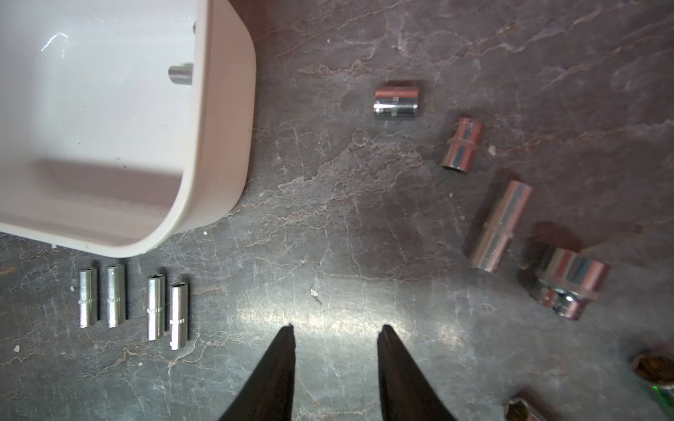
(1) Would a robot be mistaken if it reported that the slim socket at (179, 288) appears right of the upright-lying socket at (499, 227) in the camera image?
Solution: Yes
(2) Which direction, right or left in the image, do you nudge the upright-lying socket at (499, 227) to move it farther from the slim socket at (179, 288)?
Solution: Right
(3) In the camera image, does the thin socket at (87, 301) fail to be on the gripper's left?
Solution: No
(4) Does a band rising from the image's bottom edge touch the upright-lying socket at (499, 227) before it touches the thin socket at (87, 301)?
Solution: No
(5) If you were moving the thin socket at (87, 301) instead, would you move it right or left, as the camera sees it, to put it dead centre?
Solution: Right
